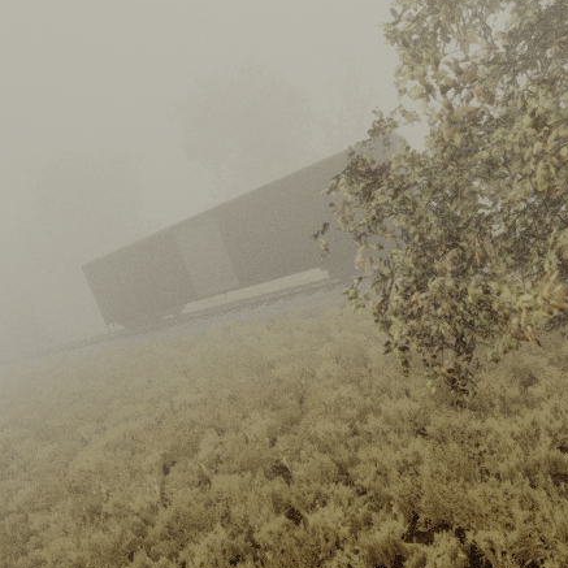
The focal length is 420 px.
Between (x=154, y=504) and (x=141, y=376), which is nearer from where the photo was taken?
(x=154, y=504)

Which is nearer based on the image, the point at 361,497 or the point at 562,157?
the point at 562,157

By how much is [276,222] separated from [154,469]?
1107 centimetres

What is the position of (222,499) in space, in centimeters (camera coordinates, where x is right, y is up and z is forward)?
(-83, -296, 566)

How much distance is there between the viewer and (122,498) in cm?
687

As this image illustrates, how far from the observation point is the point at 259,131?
34.1 meters

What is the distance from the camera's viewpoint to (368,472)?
5336 mm

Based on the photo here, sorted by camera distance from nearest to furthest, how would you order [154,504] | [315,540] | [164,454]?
[315,540] < [154,504] < [164,454]

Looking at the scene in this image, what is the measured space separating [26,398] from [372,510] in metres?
18.8

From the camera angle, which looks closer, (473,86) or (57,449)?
(473,86)

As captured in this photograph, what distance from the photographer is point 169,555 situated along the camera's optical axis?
18.0ft

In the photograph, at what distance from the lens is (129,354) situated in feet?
64.3

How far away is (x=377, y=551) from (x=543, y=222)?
4.59 metres

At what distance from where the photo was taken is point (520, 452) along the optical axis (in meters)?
4.71

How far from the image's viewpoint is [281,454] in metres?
6.61

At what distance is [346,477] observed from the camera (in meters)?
5.92

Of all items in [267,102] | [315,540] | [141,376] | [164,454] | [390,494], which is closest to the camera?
[315,540]

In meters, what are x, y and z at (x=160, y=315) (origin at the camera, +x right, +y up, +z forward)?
(-6.83, -1.75, 23.46)

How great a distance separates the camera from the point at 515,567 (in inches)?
136

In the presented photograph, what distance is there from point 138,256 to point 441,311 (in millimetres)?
18667

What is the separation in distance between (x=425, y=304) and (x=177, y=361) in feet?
33.6
